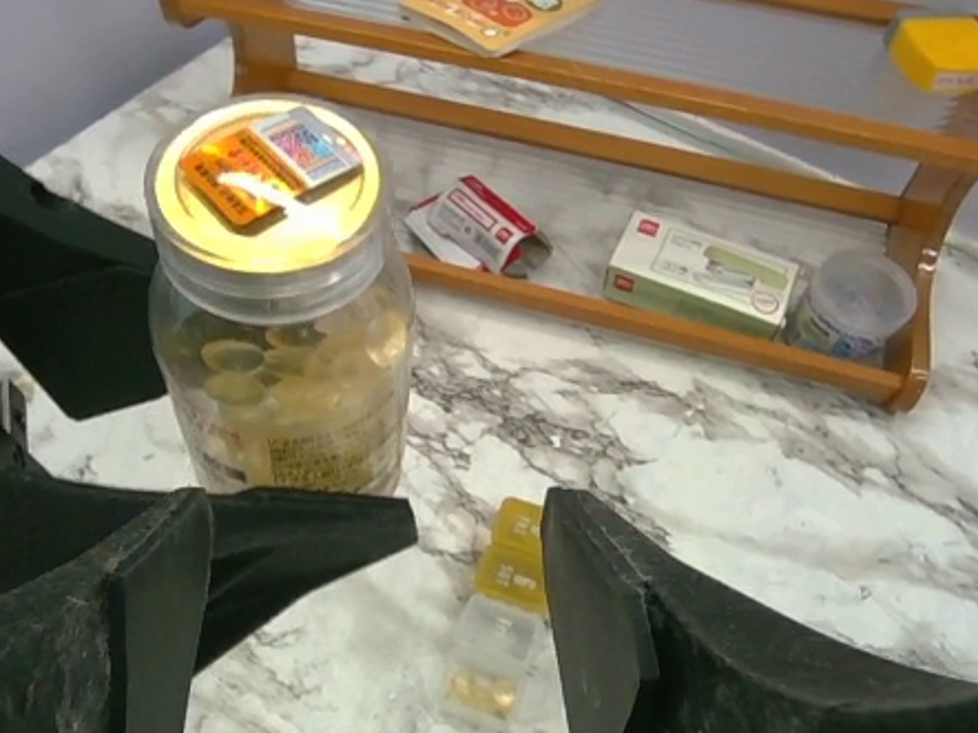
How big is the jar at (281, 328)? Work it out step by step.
Physical size ≈ 7.4 cm
Endpoints: (274, 95), (287, 485)
Size in pixels = √((287 - 274)² + (485 - 95)²) = 390 px
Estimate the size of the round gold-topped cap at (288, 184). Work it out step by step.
Physical size ≈ 3.7 cm
Endpoints: (149, 184), (379, 184)
Size in pixels = 379 - 149 = 230 px
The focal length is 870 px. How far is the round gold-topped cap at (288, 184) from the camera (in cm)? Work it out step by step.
Distance = focal length × physical size / size in pixels = 870 × 3.7 / 230 = 14.0 cm
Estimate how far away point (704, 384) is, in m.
0.546
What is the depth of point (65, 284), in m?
0.184
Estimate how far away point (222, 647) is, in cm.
18.4
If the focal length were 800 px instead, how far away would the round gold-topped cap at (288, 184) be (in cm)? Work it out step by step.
Distance = focal length × physical size / size in pixels = 800 × 3.7 / 230 = 12.9 cm
